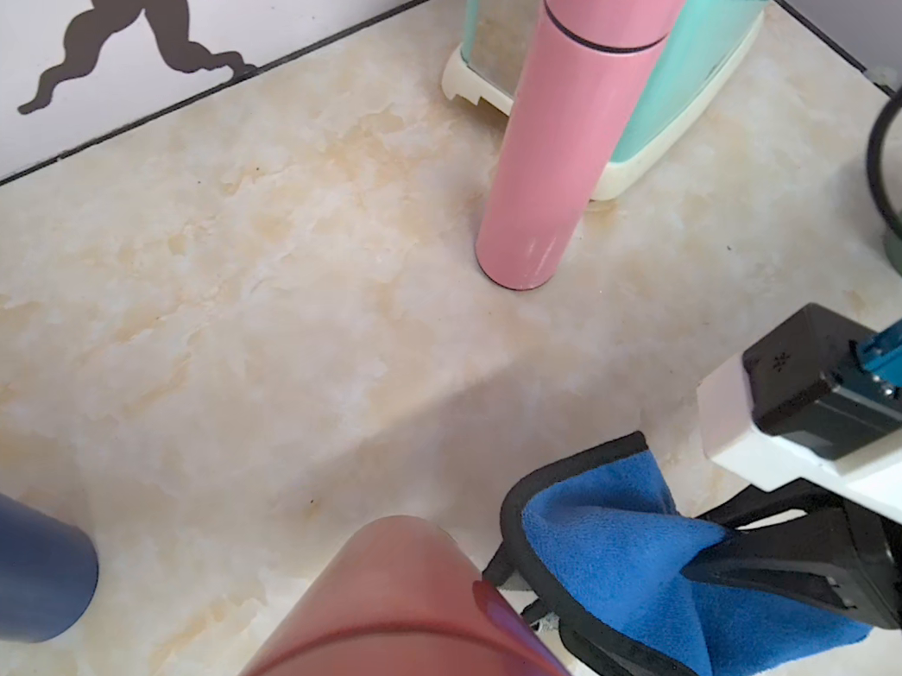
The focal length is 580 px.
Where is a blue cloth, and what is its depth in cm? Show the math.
Location: (609, 534)
Edge pixels: (559, 483), (782, 662)
Span in pixels = sqrt((782 - 559)**2 + (662 - 483)**2) = 286 px
Real span ~ 12.6 cm
Depth = focal length * real span / span in pixels = 580 * 12.6 / 286 = 25.6 cm
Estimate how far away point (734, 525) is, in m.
0.26
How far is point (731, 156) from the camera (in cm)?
49.7
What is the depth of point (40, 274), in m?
0.42
